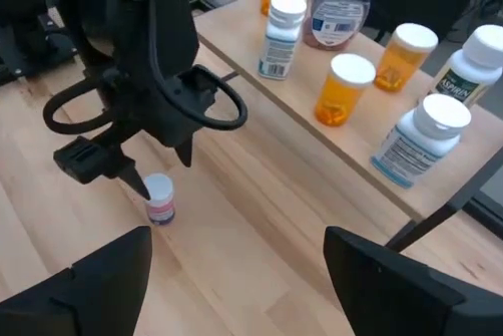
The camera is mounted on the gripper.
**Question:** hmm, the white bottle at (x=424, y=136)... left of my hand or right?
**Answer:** Right

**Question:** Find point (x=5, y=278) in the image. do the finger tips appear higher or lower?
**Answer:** Higher

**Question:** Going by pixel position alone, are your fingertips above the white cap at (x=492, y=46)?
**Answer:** No

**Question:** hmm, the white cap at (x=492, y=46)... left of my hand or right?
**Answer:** Right

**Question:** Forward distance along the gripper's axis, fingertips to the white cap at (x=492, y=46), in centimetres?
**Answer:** ~23.7cm

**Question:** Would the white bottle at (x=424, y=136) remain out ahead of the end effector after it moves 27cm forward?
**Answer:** No

